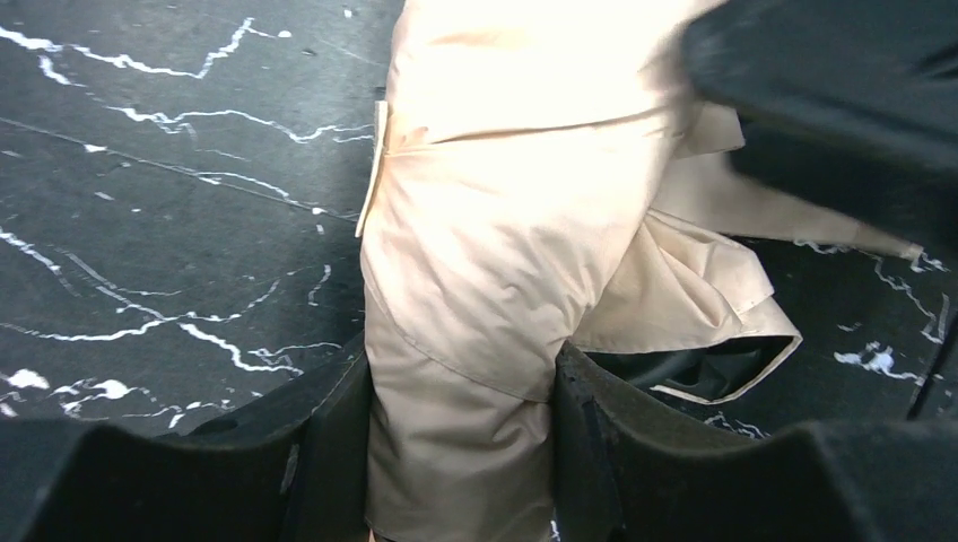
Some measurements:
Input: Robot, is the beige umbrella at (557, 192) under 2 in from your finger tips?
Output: nope
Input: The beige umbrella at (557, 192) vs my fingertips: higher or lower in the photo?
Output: higher
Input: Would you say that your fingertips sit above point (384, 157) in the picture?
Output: nope
